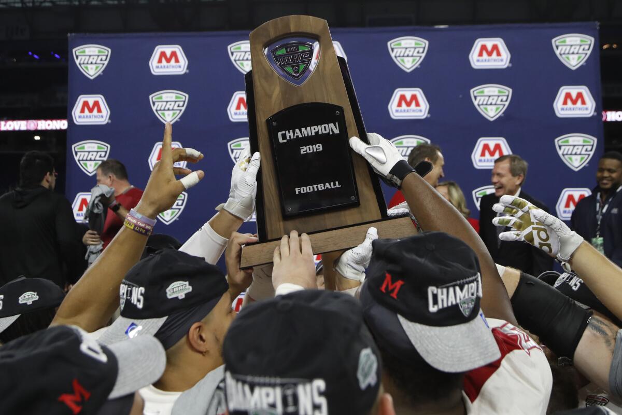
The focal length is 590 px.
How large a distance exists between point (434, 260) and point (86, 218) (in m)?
3.55

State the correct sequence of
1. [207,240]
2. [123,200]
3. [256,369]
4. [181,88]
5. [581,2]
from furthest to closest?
[581,2] > [181,88] > [123,200] > [207,240] > [256,369]

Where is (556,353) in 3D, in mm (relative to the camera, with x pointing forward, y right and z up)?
(1502, 624, -369)

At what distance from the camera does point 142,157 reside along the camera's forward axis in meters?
4.65

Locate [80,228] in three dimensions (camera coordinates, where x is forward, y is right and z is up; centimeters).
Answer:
(414, -161, -15)

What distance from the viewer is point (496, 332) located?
51.7 inches

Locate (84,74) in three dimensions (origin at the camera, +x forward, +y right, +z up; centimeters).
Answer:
(472, -180, 106)

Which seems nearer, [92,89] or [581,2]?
[92,89]

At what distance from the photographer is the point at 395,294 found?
1.04m

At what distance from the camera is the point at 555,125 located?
456cm

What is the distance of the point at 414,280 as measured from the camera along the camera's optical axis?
1037 mm

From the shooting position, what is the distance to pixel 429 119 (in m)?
4.59

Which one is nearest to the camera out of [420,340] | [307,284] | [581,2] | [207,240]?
[420,340]

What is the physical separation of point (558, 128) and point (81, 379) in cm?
443

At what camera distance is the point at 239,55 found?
15.3 ft

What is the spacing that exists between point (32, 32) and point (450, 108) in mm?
10431

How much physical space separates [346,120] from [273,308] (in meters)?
1.18

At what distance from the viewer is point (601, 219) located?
3992mm

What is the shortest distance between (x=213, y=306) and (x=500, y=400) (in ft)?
2.14

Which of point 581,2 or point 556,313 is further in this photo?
point 581,2

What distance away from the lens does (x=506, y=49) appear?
4621 mm

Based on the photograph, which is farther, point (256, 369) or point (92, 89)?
point (92, 89)

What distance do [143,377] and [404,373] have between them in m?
0.44
